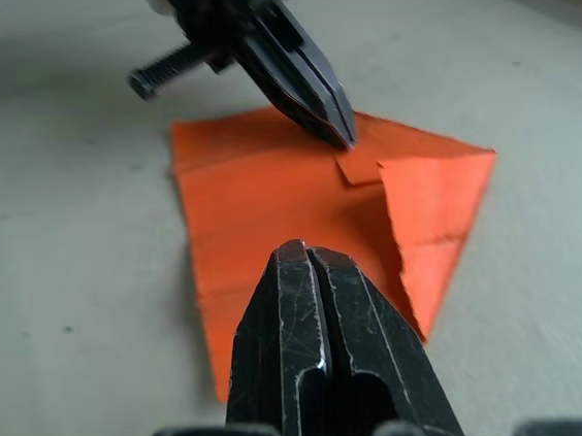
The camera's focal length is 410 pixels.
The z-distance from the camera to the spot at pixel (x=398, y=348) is 2.5 in.
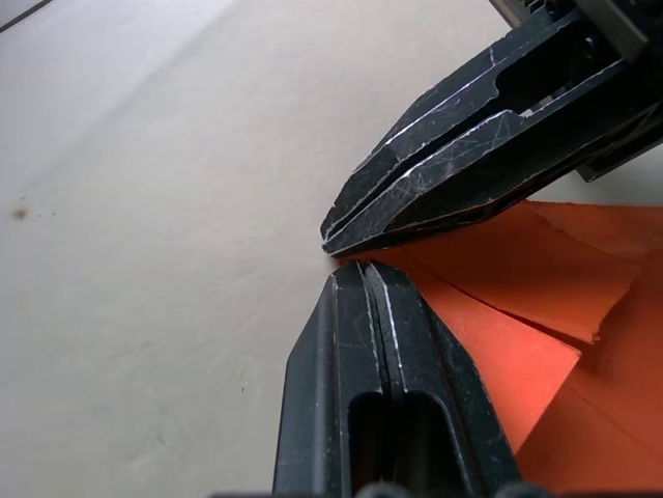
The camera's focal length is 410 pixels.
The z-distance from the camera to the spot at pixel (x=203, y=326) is 3.7 in.
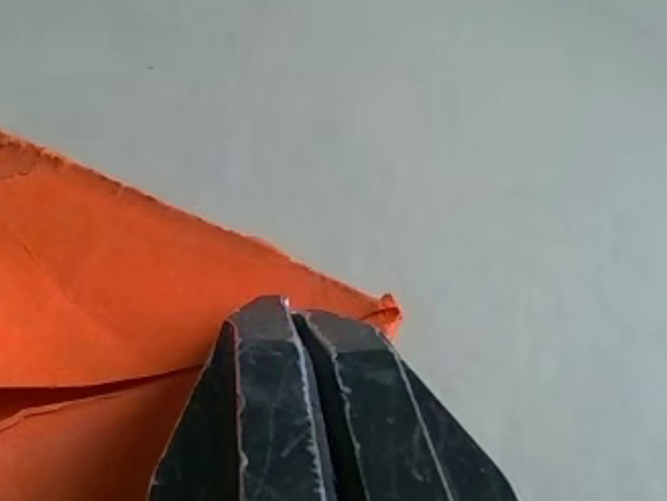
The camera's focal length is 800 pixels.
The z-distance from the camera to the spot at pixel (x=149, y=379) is 3.9 in.
